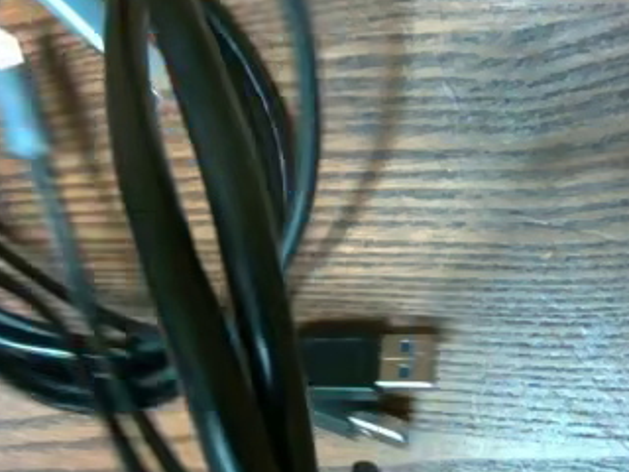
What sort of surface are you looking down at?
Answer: A wood-grain surface, like a tabletop.
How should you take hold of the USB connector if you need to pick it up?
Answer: Gently, by its black plastic housing.
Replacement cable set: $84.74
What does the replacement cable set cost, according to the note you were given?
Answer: The replacement cable set costs $84.74.
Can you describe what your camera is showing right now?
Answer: I see a tangle of mostly black cables on the left and centre, with thick dark strands running close to the camera. A black USB plug with a metal tip points to the right near the bottom, with another metal-tipped connector just below it. The right side is mostly bare, with a streaky grain pattern, and parts of the picture are blurry.
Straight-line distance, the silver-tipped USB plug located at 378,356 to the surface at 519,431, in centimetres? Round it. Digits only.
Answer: 4
